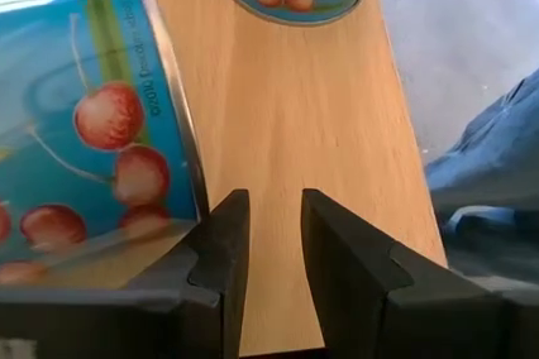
Give the horizontal offset in the image from the fingertips to the can at (x=10, y=148).
Options: left: 5 cm | right: 5 cm
left: 5 cm

